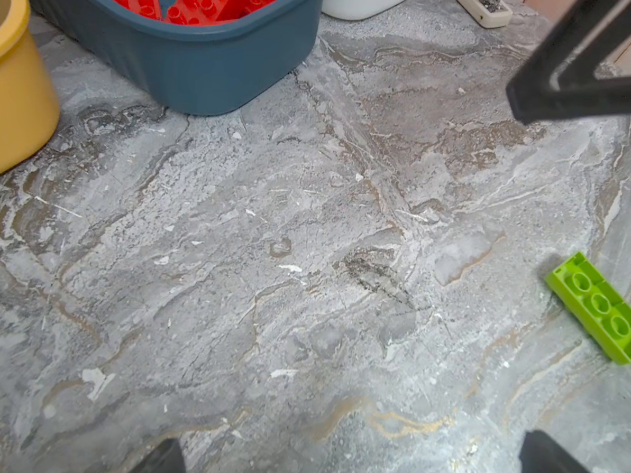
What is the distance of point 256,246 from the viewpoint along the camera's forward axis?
212 millimetres

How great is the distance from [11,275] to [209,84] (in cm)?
13.7

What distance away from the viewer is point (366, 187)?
0.795 ft

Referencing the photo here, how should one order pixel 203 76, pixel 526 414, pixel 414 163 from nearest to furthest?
1. pixel 526 414
2. pixel 203 76
3. pixel 414 163

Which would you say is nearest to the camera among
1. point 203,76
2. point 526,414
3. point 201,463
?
point 201,463

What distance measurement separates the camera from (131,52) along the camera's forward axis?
218 mm

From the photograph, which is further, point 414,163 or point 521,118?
point 414,163

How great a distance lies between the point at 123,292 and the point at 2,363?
53mm

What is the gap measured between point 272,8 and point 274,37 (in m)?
0.023

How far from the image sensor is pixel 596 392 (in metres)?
0.190

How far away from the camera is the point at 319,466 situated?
0.162 m

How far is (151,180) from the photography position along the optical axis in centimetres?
22.7

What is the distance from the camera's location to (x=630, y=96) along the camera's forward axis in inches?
3.95

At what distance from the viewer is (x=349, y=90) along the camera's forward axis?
0.946 feet

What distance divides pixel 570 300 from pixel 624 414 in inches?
2.58

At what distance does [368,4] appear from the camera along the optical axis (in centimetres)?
31.6

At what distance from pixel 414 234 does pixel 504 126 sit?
0.144 m

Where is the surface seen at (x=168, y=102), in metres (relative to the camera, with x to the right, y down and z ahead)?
(-0.091, -0.079, 0.241)

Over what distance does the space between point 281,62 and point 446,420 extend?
0.238 meters

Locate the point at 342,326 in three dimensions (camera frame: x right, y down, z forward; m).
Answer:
(0.016, 0.047, 0.194)

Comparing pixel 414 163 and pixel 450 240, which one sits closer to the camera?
pixel 450 240

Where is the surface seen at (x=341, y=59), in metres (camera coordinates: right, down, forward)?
(0.024, -0.138, 0.305)

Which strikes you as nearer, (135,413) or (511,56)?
(135,413)
